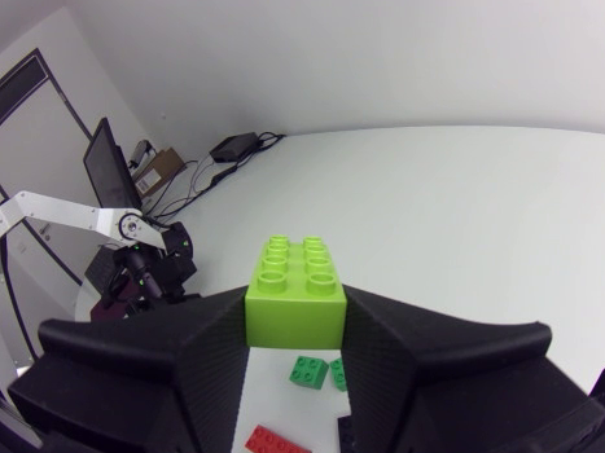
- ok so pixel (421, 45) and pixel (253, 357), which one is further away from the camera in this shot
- pixel (421, 45)
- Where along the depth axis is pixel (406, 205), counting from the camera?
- 43.3 centimetres
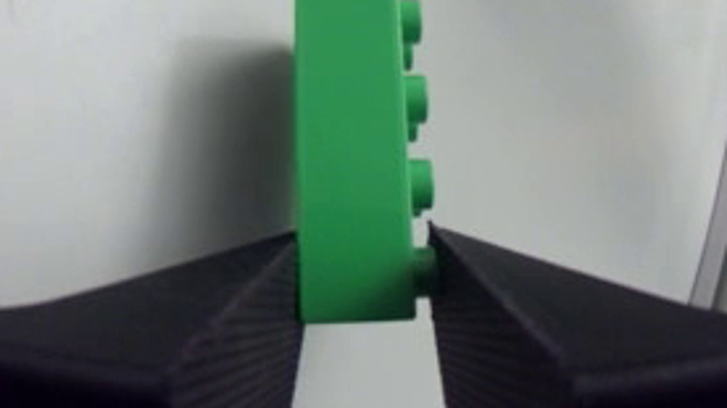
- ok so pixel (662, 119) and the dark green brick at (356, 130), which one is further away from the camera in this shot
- pixel (662, 119)
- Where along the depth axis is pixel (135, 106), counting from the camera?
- 11.5 centimetres
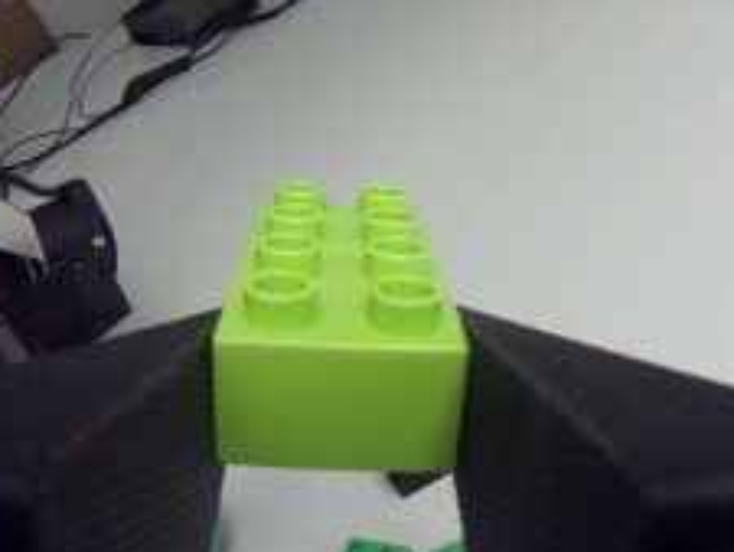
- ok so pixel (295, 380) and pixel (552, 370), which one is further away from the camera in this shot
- pixel (295, 380)
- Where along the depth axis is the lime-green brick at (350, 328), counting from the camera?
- 10.3 centimetres
